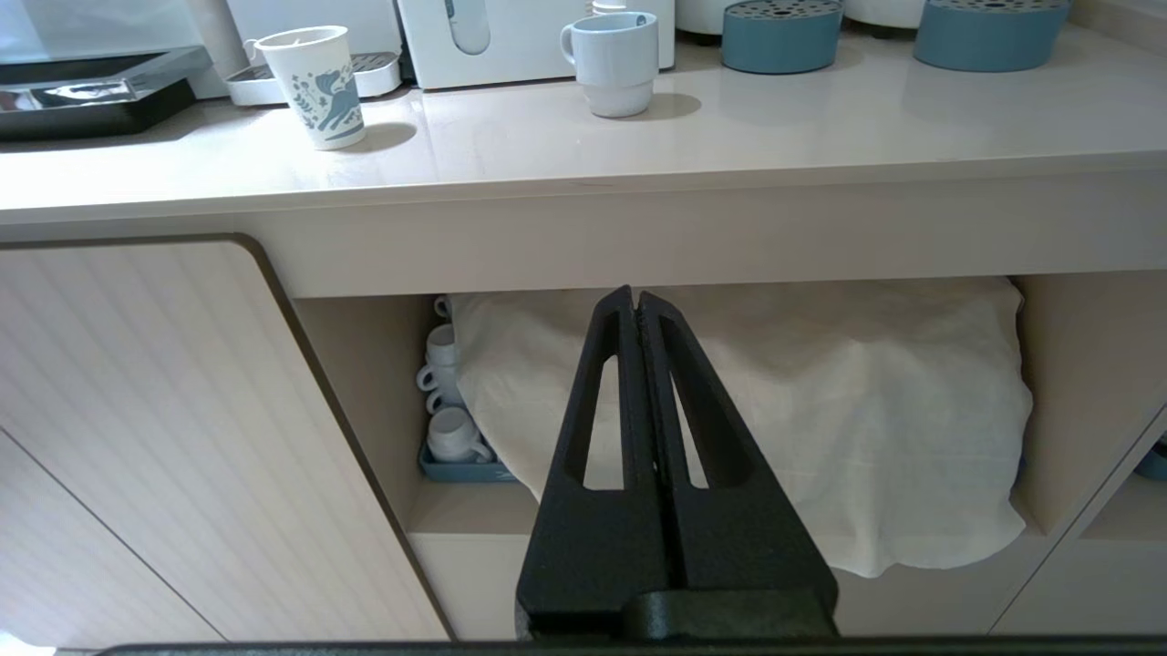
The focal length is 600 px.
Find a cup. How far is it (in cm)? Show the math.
Pixel: (609, 46)
Opposite edges: (572, 64), (658, 64)
Span in the image = 658 - 572 = 86 px
Actual span ≈ 7.5 cm
Distance = focal length · actual span / span in the image = 600 · 7.5 / 86 = 52.3 cm
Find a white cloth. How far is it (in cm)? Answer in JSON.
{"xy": [869, 367], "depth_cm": 68.1}
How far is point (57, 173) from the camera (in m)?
0.550
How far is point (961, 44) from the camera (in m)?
0.555
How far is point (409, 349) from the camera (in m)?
0.809
